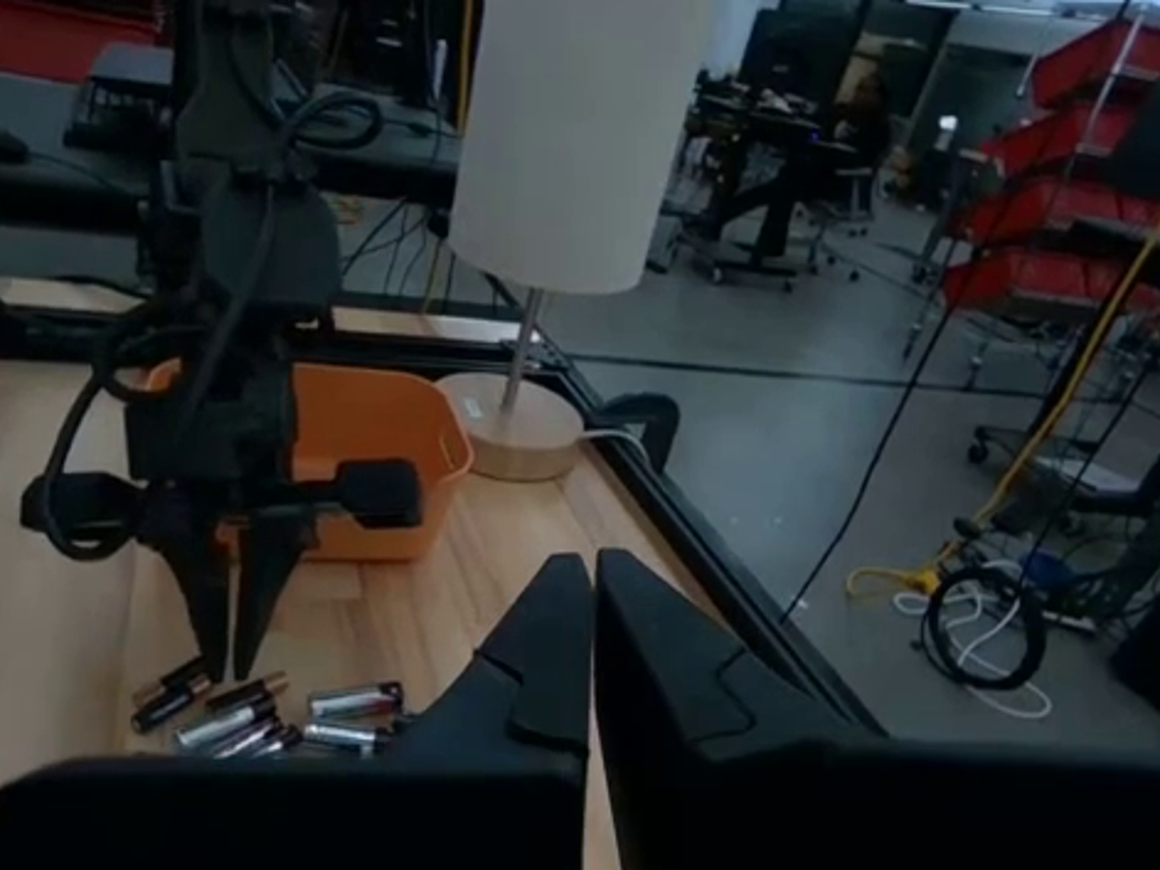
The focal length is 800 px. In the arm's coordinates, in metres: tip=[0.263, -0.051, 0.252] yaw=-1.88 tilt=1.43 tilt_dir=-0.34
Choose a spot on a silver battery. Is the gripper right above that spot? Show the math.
Silver battery: at (363, 701)
Where the gripper would land: below the picture
Offset right in the picture ≈ -0.029 m
Offset up in the picture ≈ 0.220 m
Picture right, in the arm's axes = (cos(yaw), sin(yaw)) = (cos(-1.88), sin(-1.88)) = (-0.304, -0.953)
Picture up, in the arm's axes = (-sin(yaw), cos(yaw)) = (0.953, -0.304)
Move = offset right × picture right + offset up × picture up = -0.029 × (-0.304, -0.953) + 0.220 × (0.953, -0.304) = (0.218, -0.039) m
Target = tip + move = (0.263, -0.051) + (0.218, -0.039) = (0.481, -0.090) m
Length of the move = √(0.218² + (-0.039)²) = 0.221 m
Lined up (within 0.02 m)? 0.221 ≥ 0.02, so no
